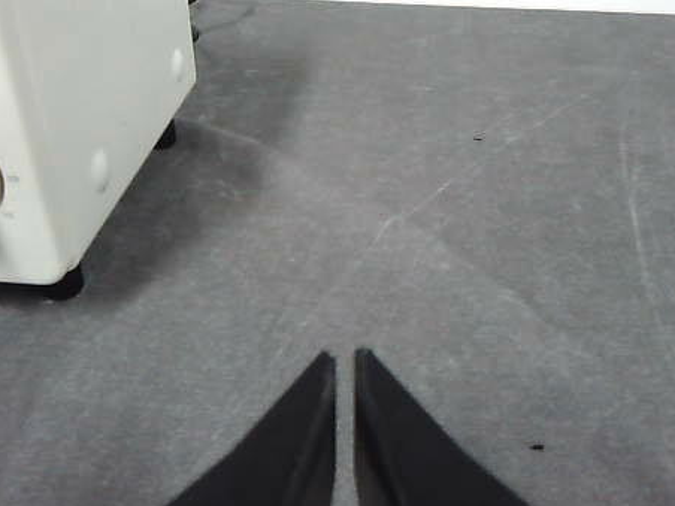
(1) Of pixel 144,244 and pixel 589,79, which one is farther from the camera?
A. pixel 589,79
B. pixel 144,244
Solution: A
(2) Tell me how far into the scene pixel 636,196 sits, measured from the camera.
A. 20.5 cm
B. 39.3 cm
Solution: B
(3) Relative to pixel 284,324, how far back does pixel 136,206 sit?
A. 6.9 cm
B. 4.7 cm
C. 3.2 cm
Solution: A
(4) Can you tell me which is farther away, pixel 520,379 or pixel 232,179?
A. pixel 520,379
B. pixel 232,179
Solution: B
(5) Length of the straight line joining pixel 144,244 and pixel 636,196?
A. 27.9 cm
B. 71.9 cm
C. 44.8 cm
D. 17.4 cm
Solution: A
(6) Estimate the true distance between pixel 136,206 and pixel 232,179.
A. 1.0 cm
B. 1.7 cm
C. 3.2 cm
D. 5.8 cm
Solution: D
